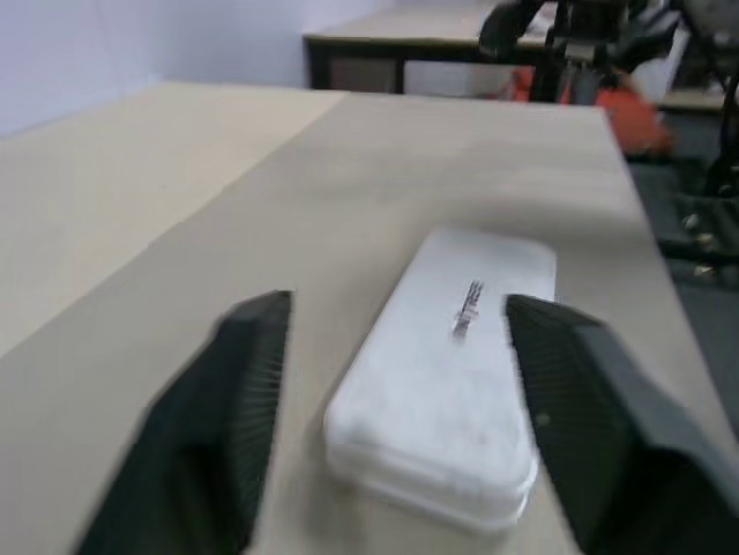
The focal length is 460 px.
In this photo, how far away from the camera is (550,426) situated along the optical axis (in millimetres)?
81

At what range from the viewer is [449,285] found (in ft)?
0.868

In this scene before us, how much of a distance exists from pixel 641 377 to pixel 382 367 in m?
0.145

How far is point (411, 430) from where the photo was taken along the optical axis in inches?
6.98

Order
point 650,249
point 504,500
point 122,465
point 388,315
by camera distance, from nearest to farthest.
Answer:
point 122,465
point 504,500
point 388,315
point 650,249

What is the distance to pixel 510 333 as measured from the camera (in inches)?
4.10

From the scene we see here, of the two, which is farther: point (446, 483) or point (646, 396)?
point (446, 483)

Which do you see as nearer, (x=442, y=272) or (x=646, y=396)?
(x=646, y=396)

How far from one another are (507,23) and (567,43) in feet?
0.231

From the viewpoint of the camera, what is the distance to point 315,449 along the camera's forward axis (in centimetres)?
19.9

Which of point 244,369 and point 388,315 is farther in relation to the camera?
point 388,315

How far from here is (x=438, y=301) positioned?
0.823 ft

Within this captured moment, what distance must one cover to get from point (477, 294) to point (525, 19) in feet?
0.611

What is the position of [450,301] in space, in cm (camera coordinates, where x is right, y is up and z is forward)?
(4.5, -1.2, 25.1)

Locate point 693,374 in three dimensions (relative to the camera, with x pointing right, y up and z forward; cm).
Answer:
(17.1, -5.0, 23.6)

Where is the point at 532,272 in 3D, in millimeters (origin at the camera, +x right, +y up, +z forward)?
(102, 5, 281)

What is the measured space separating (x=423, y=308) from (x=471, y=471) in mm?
97

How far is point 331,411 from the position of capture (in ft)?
0.608

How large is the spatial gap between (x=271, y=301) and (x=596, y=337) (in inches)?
2.34

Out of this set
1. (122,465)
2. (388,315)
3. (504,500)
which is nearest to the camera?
(122,465)

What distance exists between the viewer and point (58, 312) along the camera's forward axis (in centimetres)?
29.7

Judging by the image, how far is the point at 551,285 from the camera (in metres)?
0.269
